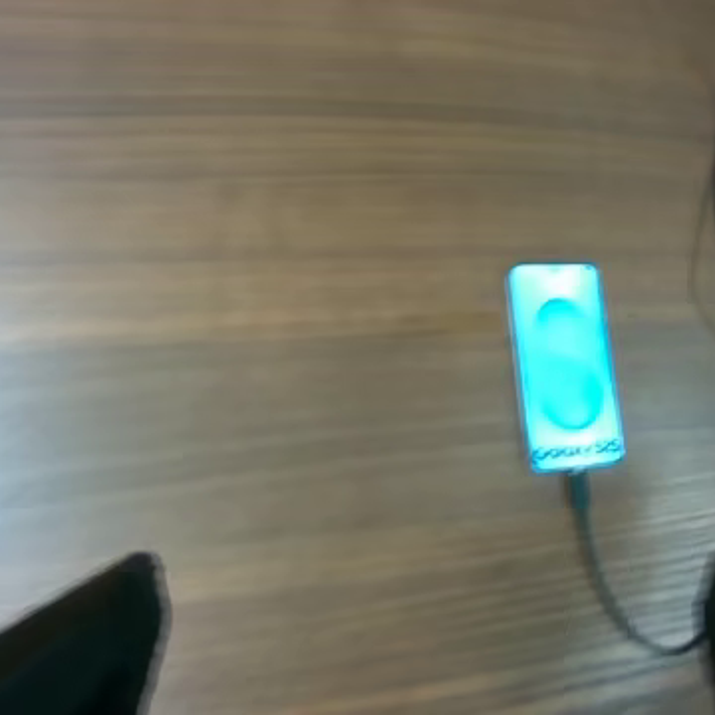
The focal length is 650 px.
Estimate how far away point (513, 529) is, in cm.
42.5
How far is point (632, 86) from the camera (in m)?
0.526
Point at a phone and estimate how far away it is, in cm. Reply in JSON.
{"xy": [567, 386], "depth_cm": 45.1}
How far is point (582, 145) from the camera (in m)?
0.500
